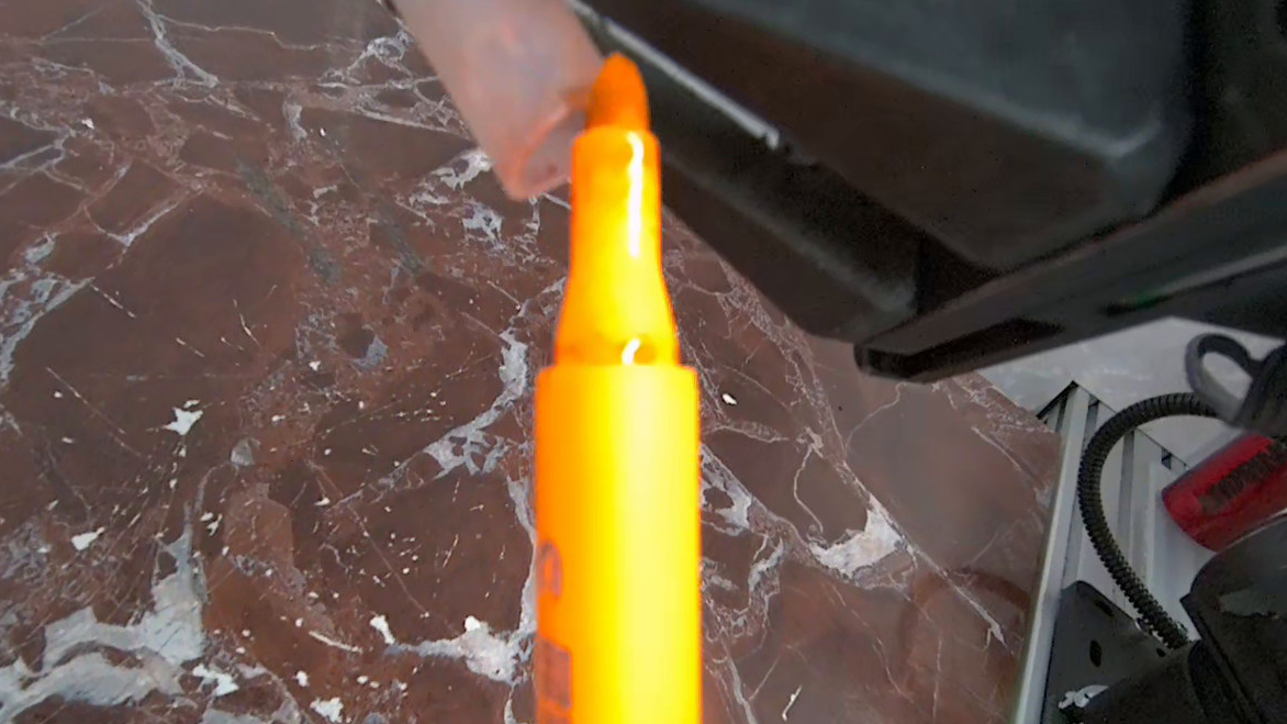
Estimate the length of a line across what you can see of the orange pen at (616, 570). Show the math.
Physical size: about 1.4 cm
Edges: (538, 571), (698, 570)
Size in pixels = sqrt((698 - 538)^2 + (571 - 570)^2) = 160 px
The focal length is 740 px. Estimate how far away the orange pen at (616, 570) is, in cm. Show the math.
Distance = focal length * physical size / size in pixels = 740 * 1.4 / 160 = 6.5 cm
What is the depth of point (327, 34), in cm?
45.5
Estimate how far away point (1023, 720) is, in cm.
32.1
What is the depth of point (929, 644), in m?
0.330
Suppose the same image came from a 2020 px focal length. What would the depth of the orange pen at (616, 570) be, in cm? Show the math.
Distance = focal length * physical size / size in pixels = 2020 * 1.4 / 160 = 17.7 cm
